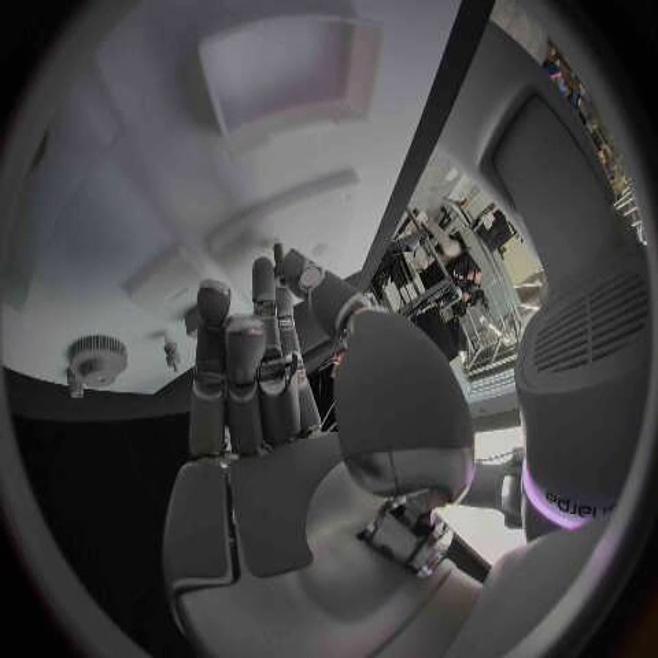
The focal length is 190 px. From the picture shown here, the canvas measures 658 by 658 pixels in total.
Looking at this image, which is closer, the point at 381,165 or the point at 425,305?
the point at 381,165

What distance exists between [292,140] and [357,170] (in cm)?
6.1

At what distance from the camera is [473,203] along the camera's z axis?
1.939 m

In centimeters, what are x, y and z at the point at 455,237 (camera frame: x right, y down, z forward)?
(179.9, -98.9, 202.6)

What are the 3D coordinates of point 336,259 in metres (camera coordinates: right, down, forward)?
(0.015, -0.067, 0.220)

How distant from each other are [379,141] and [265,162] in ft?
0.276

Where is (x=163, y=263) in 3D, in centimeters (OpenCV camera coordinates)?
(-10.6, -3.4, 9.1)

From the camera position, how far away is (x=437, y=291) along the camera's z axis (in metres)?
1.129

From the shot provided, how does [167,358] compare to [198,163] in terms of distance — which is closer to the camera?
[198,163]

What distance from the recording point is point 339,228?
168 millimetres

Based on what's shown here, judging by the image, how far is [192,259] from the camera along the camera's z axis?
10.5 cm

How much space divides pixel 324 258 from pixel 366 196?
7.2cm

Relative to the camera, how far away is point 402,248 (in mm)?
1124

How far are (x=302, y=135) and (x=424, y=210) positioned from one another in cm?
251.3

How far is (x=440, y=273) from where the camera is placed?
126.4cm

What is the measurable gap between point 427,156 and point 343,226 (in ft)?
0.360

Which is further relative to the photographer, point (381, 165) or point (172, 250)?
point (381, 165)

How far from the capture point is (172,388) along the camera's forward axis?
0.264 m

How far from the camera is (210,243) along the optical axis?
0.344 ft

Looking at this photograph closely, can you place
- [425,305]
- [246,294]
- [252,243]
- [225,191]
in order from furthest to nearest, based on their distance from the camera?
[425,305], [246,294], [252,243], [225,191]

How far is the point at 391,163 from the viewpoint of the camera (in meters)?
0.129

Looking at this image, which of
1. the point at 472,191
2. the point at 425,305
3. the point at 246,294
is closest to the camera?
the point at 246,294

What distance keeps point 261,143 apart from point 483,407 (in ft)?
12.601
